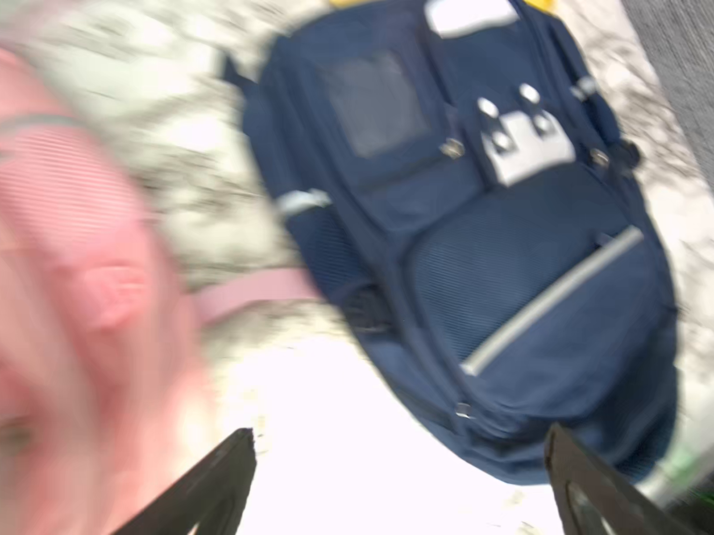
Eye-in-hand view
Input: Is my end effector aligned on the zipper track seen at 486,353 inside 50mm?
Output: no
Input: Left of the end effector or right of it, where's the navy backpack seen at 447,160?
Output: right
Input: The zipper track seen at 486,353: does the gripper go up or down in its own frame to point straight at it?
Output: down
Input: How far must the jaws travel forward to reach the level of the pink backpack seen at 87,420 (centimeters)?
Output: 4.8cm
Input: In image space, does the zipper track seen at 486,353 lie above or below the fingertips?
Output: above
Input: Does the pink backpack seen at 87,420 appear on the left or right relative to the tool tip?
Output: left
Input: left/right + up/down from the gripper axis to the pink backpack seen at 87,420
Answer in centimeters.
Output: left: 16.5cm and down: 5.5cm
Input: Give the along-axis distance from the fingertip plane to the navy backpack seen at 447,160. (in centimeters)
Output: 20.8cm
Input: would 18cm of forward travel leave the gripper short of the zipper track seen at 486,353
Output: no
